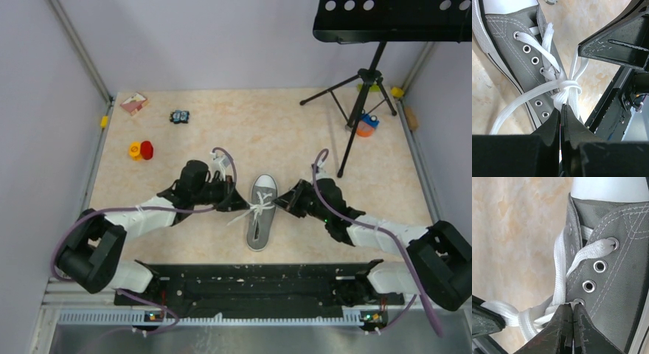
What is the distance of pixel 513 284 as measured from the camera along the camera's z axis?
0.40 metres

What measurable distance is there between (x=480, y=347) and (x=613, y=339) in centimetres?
43.3

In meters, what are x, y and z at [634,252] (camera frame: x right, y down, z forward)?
(0.046, -0.008, 0.158)

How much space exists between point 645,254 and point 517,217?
247 millimetres

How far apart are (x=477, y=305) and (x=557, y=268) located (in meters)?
0.07

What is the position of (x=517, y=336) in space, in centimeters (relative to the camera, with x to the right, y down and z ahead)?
(-6.6, 11.0, 40.6)

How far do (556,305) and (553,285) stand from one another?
0.13 metres

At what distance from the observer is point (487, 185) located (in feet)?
1.49

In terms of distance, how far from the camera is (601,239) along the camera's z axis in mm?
157

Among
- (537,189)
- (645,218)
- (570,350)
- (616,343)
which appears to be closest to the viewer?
(570,350)

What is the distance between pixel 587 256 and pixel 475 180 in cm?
42.0

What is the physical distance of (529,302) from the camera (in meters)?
0.36

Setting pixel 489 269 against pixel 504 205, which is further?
pixel 489 269

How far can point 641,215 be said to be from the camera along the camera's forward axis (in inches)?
5.97

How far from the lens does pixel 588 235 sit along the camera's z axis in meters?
0.18

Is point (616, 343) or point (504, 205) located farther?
point (504, 205)

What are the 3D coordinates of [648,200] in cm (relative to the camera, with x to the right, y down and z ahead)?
(5.1, -3.8, 14.9)

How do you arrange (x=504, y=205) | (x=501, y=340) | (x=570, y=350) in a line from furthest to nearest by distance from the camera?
(x=501, y=340) > (x=504, y=205) > (x=570, y=350)

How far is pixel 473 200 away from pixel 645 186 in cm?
44.3

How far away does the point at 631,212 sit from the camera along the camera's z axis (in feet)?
0.50

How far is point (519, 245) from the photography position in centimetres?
37.2

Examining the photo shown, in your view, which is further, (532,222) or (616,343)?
(532,222)

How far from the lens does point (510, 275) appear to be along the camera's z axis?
0.41m
